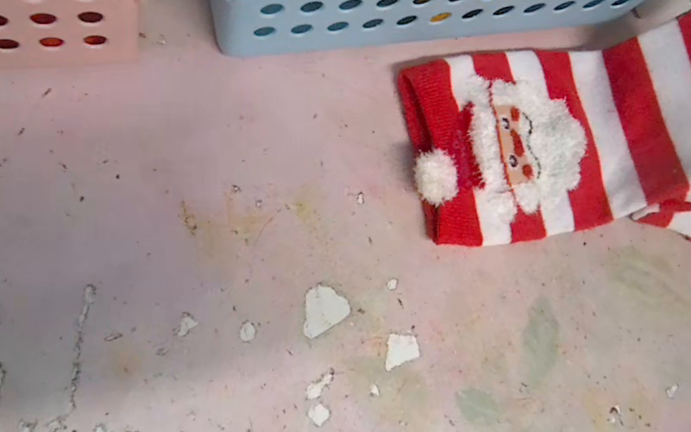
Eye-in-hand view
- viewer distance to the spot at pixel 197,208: 22 cm
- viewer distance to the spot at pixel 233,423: 21 cm
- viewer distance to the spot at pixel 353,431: 22 cm
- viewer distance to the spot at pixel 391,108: 25 cm
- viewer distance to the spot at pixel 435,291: 24 cm
